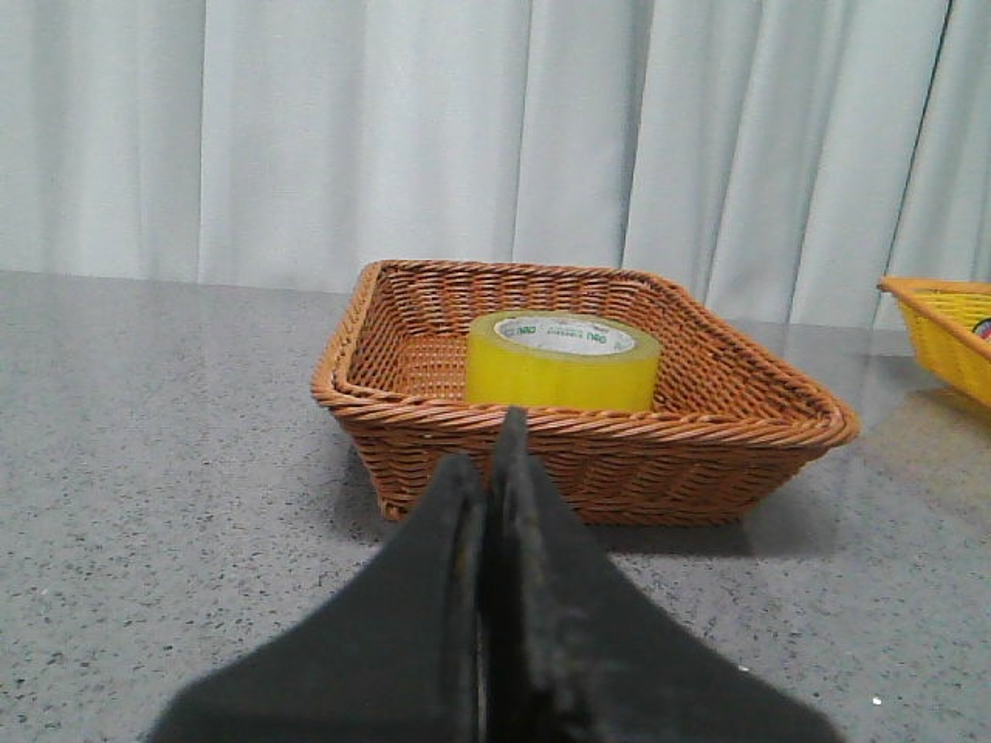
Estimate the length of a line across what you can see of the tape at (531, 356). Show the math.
True span ~ 10.3 cm
Edges: (468, 355), (657, 364)
Apparent span = sqrt((657 - 468)**2 + (364 - 355)**2) = 189 px
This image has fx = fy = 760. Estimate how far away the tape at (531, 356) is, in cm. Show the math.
Distance from the camera = focal length * true span / apparent span = 760 * 10.3 / 189 = 41.4 cm
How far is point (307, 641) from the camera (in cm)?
6.7
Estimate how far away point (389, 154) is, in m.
0.752
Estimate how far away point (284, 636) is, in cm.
6.8
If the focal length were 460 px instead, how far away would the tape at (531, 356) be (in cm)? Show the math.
Distance from the camera = focal length * true span / apparent span = 460 * 10.3 / 189 = 25.1 cm
